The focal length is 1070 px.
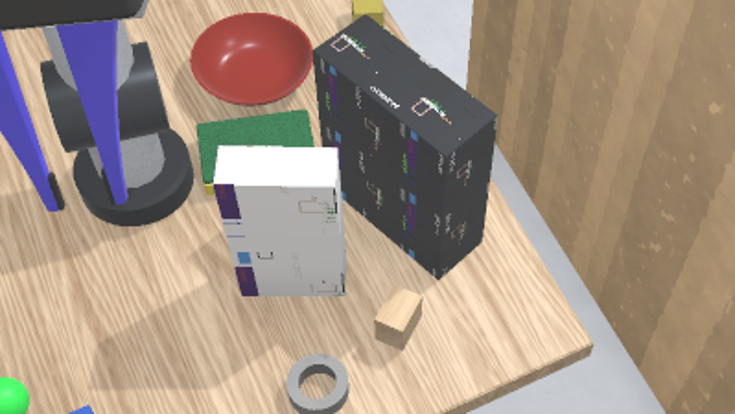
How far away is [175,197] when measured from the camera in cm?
102.5

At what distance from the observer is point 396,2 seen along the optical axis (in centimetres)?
218.2

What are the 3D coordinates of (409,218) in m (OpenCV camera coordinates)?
(0.038, 0.010, 0.952)

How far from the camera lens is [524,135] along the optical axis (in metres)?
1.832

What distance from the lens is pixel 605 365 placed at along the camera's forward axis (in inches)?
68.16

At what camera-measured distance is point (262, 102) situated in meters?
1.073

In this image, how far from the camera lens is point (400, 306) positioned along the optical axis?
0.937m

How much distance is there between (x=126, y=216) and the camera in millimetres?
1014

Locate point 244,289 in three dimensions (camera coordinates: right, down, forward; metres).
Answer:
(-0.108, 0.074, 0.980)

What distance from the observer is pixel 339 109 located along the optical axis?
921 mm

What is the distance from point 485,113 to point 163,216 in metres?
0.343

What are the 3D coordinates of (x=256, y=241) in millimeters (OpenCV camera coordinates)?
(-90, 29, 910)

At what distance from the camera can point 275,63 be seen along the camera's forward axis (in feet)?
3.722
